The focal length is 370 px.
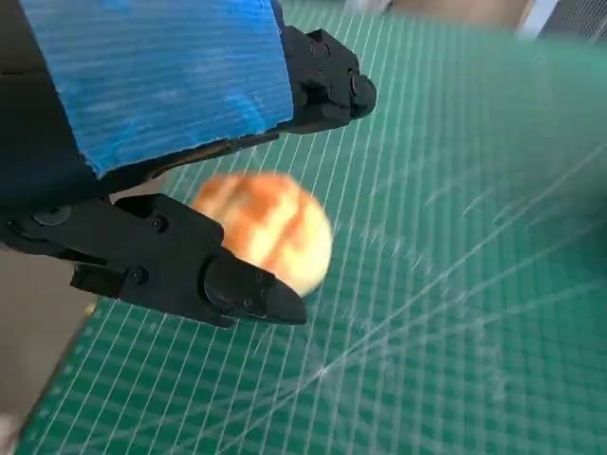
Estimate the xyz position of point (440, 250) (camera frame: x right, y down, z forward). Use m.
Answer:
(0.081, 0.012, 0.218)

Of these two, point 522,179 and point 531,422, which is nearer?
point 531,422

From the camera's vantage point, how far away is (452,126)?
10.75 inches

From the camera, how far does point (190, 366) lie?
0.590 ft

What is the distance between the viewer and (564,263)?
0.216m

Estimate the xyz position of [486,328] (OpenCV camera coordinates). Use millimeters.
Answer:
(96, 52, 194)

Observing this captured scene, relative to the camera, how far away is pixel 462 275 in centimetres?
21.0

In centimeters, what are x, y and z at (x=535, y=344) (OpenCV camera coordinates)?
(12.0, 5.9, 19.0)

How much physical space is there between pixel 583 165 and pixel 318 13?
0.851 ft

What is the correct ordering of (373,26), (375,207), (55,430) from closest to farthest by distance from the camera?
1. (55,430)
2. (375,207)
3. (373,26)

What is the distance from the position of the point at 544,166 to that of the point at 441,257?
0.113m

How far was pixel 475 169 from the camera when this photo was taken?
252 mm

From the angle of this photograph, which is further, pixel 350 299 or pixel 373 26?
pixel 373 26

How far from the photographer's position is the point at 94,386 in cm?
17.3

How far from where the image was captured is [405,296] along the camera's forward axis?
0.664 feet

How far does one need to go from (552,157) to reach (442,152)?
7.8cm

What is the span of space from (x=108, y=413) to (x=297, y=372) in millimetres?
88

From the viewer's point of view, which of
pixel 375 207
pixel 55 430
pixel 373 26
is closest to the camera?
pixel 55 430

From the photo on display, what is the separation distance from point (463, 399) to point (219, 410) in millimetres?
115

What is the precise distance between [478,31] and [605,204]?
19.8 cm

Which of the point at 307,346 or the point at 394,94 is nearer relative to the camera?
the point at 307,346

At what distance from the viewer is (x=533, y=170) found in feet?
0.830

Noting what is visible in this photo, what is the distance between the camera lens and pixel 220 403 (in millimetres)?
172
